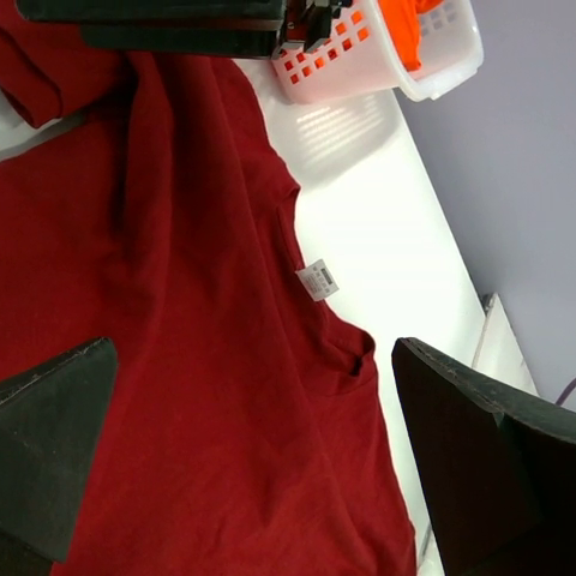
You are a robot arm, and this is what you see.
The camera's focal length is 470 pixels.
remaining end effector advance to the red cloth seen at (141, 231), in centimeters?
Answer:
8.5 centimetres.
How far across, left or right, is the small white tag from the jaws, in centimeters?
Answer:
3.8 centimetres right.
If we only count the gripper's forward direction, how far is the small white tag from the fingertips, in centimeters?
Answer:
12.9 centimetres.
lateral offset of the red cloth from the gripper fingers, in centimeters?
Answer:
5.7 centimetres left.
